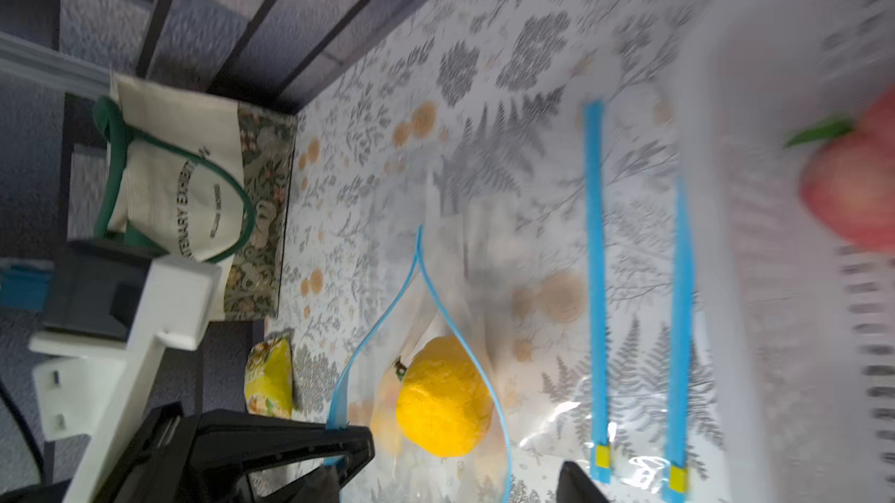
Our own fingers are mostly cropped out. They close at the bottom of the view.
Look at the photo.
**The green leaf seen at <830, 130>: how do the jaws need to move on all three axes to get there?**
17.6 cm to the right, 7.1 cm up, 11.5 cm forward

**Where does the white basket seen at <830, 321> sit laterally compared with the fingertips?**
20.4 cm to the right

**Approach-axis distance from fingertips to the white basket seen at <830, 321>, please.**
10.0 cm

